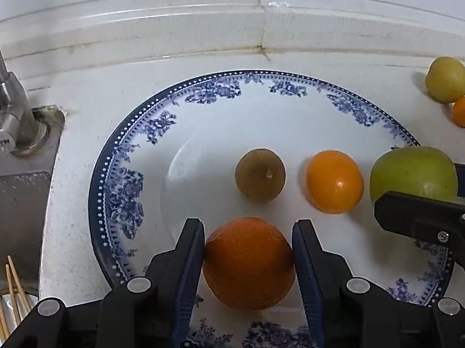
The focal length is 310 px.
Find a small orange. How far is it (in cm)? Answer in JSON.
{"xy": [333, 181], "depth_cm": 15.4}
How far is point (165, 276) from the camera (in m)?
0.081
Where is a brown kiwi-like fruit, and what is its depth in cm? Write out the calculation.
Position in the image: (260, 181)
Opposite edges: (242, 157), (279, 194)
Span in pixels = √((279 − 242)² + (194 − 157)²) = 52 px
True span ≈ 2.8 cm
Distance = focal length × true span / span in pixels = 310 × 2.8 / 52 = 16.7 cm
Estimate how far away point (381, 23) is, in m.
0.309
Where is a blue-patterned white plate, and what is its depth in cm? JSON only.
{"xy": [201, 109], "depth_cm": 21.3}
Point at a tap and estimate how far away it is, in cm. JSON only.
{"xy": [5, 119], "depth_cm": 16.4}
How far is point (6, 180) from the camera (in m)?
0.179
